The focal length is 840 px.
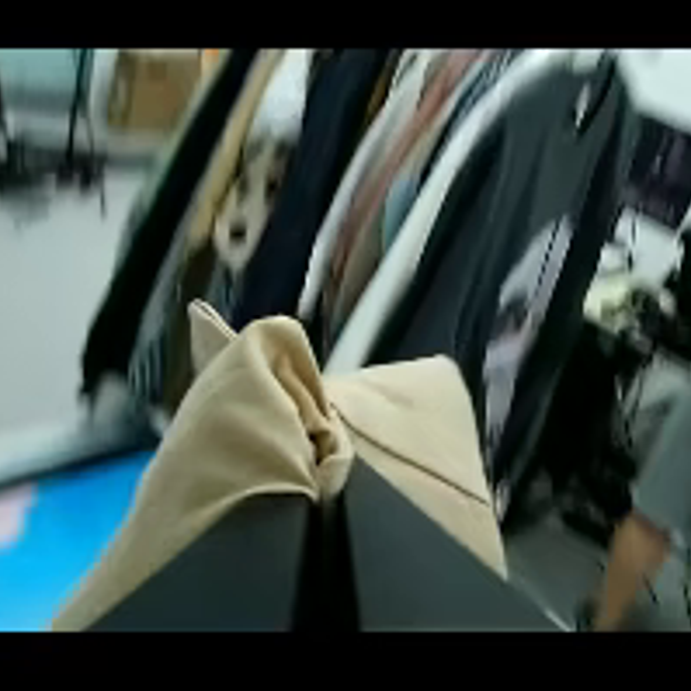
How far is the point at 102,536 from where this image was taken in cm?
93.3

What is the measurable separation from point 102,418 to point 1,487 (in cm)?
20.2

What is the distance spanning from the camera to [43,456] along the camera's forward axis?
1.025 meters

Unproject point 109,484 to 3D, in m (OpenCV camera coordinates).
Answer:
(-0.290, 0.171, 1.011)

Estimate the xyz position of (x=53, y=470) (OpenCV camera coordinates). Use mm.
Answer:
(-355, 153, 1000)

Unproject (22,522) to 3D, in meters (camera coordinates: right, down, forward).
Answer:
(-0.360, 0.198, 0.912)

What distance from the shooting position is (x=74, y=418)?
110.9cm

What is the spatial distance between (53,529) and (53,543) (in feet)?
0.069

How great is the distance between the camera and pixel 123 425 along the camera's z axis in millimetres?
1126

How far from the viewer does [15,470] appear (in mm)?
986

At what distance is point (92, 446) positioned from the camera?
41.98 inches

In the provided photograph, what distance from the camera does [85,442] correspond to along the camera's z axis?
3.504 ft

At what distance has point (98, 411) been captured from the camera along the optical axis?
44.29 inches

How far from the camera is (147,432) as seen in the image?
1.128m
